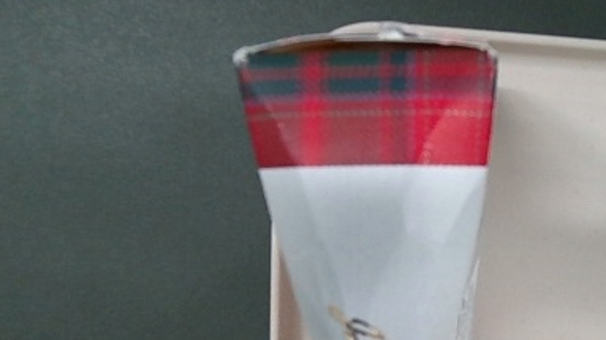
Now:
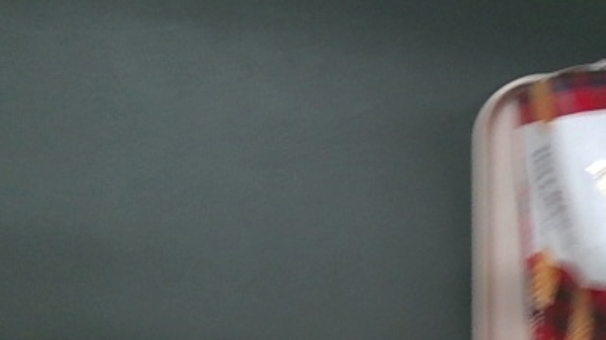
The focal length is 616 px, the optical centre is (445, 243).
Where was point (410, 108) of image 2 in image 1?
[168, 64]
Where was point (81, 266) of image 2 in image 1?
out of view
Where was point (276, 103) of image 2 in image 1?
out of view
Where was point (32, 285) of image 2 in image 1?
out of view
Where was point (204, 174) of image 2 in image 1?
out of view
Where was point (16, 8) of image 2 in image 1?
out of view
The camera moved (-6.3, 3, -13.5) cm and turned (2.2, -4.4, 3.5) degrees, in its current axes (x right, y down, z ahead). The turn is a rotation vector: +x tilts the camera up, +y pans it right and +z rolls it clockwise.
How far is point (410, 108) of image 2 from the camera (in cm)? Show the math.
Same point in image 1: (168, 64)
Lens distortion: small
Corrected for the turn = (168, 64) rotated by (-2.2, 4.4, -3.5) degrees = (216, 110)
Disparity in x = 216 - 410 = -194 px
Pixels from centre = 216 - 445 = -229 px
Depth = (focal length * move right - pixels from centre * move ahead) / disparity = (616 * (-6.3) - (-229) * (-13.5)) / (-194) = (-3880.8 - 3091.5) / (-194) = -6972.3 / (-194) = 35.9 cm
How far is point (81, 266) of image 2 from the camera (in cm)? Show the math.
Same point in image 1: out of view, so can't triangulate
Depth ≈ 36.9 cm
